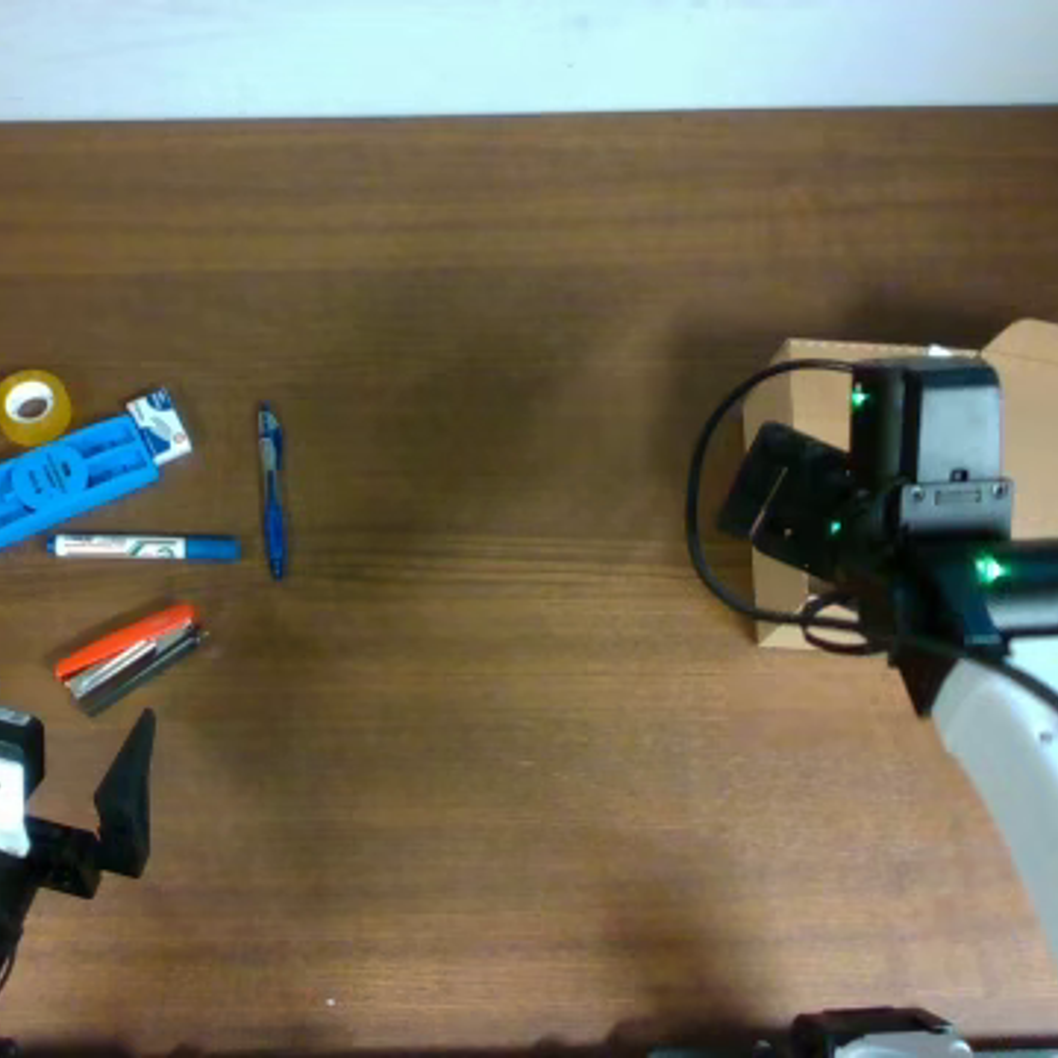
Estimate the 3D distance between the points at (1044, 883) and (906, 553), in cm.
14.1
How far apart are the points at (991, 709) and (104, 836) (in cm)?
43.5
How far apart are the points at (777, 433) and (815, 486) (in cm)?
3.7
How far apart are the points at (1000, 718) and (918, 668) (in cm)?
5.3
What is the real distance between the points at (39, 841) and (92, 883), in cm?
5.0
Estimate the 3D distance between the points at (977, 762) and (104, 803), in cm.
41.2
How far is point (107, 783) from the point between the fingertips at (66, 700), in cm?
8.5
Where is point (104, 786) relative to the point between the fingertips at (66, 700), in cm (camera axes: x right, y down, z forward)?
3.5, 3.6, -7.1
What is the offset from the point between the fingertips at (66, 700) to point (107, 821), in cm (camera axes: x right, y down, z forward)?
3.5, 5.6, -6.4
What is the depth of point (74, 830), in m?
0.687
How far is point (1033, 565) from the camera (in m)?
0.543
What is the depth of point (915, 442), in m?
0.584
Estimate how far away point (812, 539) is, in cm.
71.8
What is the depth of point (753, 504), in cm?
73.8
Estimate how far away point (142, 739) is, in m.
0.748
